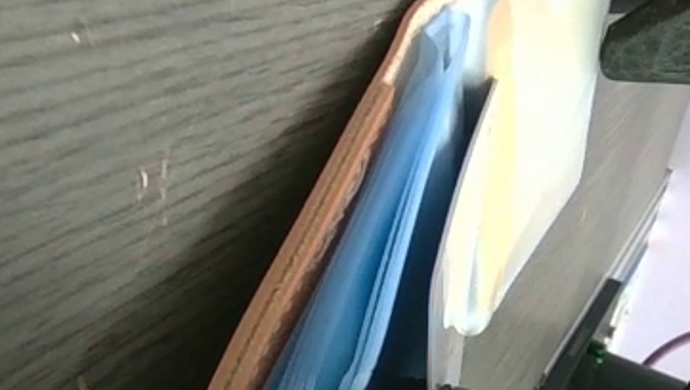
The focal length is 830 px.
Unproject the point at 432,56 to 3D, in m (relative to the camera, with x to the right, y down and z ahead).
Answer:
(0.013, -0.019, 0.120)

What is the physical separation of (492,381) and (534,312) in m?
0.042

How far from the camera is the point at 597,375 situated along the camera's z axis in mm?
440

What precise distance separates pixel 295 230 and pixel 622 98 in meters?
0.253

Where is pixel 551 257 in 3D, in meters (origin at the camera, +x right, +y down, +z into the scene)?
(0.078, 0.023, 0.305)

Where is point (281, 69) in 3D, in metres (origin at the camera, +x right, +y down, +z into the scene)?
(-0.007, -0.014, 0.098)

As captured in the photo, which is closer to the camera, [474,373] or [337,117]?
[337,117]

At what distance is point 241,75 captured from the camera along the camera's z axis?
3.60 inches

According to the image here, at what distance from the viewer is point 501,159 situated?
6.23 inches

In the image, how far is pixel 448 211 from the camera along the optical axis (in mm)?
123

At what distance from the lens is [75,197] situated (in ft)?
0.246

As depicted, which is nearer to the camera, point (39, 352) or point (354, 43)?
point (39, 352)

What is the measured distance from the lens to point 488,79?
0.137m

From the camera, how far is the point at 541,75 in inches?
6.46

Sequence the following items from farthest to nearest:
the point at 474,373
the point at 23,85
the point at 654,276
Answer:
the point at 654,276
the point at 474,373
the point at 23,85

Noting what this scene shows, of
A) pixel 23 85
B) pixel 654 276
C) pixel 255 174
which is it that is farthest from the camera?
pixel 654 276

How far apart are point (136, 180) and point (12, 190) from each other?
14mm

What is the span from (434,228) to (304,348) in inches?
1.21

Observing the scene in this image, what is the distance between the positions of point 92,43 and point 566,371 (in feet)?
1.300

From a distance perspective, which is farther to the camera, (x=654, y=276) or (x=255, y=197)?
(x=654, y=276)

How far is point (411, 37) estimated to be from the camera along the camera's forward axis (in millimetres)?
117

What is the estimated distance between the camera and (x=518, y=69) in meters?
0.151
